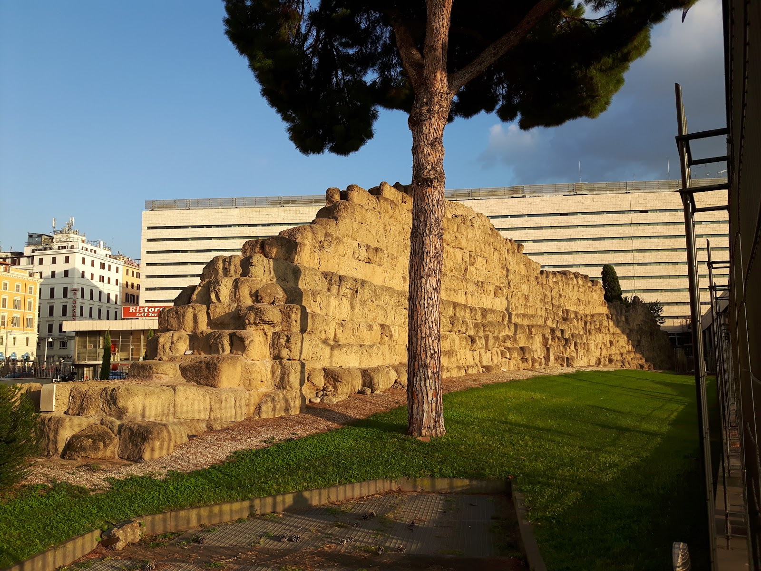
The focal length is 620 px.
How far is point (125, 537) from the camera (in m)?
4.922
